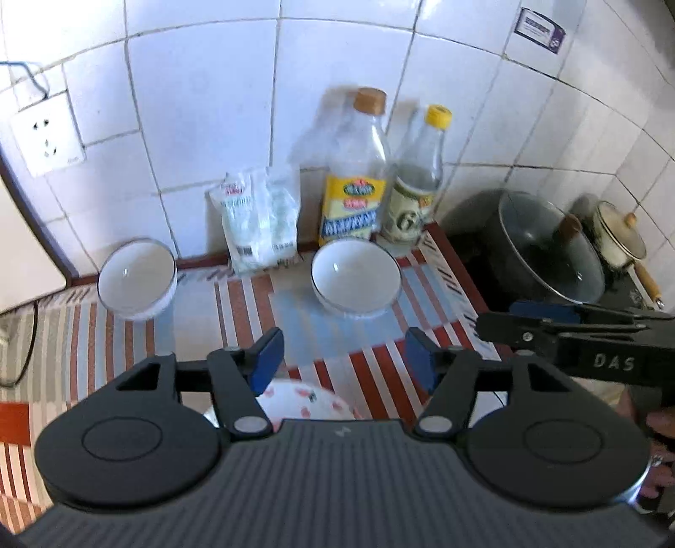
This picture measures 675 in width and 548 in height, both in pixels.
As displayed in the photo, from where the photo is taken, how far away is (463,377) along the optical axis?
0.078 meters

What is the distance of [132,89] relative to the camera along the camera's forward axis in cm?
23.2

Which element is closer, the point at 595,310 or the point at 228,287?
the point at 595,310

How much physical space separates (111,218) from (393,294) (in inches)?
15.42

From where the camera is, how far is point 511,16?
27.6 cm

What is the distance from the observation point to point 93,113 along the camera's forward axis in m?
0.228

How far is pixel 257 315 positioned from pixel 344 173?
0.216 m

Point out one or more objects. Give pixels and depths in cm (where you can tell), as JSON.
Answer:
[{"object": "white packet", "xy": [260, 219], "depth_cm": 39.9}, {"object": "white bowl", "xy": [355, 276], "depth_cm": 43.7}, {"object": "rabbit-print plate", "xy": [304, 401], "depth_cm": 31.1}, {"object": "wall socket", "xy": [47, 135]}, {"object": "lidded black pot", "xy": [549, 253]}, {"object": "small cream pot", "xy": [618, 240]}]

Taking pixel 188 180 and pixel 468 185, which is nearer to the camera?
pixel 188 180

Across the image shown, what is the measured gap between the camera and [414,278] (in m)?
0.486

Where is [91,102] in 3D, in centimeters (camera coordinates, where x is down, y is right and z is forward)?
(-16.4, -25.9, 21.7)

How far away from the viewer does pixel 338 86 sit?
0.320 metres

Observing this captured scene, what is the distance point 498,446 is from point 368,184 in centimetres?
34.6

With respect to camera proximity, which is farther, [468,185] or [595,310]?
[468,185]

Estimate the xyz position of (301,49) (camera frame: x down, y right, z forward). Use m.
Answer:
(-0.217, -0.040, 0.270)

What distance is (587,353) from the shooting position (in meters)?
0.106

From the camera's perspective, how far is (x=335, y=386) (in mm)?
360

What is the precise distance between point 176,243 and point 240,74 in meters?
0.261
